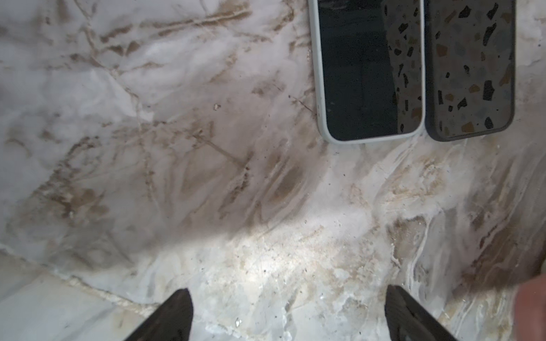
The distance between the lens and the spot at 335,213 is 16cm.
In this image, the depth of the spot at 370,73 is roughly 14cm.
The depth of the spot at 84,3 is 12cm.
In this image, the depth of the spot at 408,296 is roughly 8cm.
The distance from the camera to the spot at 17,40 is 12cm.
